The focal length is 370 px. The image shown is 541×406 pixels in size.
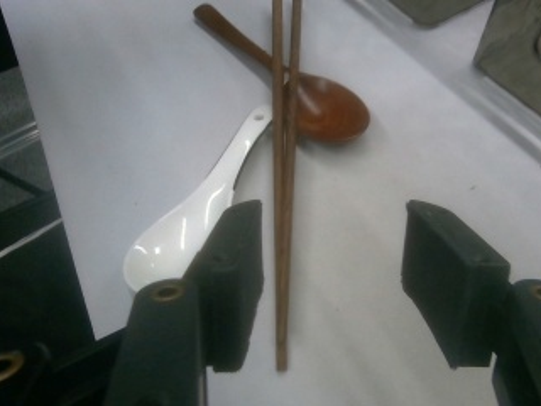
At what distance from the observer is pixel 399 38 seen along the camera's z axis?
9.69 inches

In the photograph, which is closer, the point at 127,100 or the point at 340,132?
the point at 340,132

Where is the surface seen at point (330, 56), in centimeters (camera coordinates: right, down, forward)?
(4.2, -10.0, 24.8)

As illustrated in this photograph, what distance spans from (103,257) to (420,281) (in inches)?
6.73

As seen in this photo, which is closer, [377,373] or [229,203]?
[377,373]

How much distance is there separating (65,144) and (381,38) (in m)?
0.223

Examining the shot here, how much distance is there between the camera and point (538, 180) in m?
0.180

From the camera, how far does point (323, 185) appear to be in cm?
20.1

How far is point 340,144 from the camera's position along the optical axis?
0.695 ft

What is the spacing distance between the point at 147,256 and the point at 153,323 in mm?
128

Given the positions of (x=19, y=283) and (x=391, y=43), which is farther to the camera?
(x=19, y=283)

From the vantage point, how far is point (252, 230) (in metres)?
0.090

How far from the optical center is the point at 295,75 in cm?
22.2

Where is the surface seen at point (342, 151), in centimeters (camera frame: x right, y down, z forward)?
(4.2, -3.0, 21.0)

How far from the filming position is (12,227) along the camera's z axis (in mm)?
362

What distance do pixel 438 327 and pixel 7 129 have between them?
1.450 meters

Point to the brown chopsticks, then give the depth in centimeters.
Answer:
(283, 212), 19.3 centimeters

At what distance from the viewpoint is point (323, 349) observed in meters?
0.161
